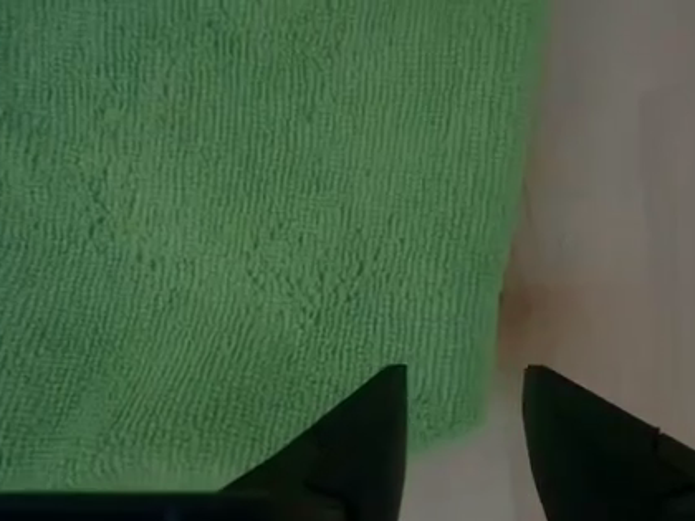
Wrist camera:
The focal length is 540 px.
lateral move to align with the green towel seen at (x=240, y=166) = Left: 0.06 metres
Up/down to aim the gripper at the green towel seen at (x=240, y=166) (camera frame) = Up
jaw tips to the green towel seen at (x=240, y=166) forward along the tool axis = 0.06 metres
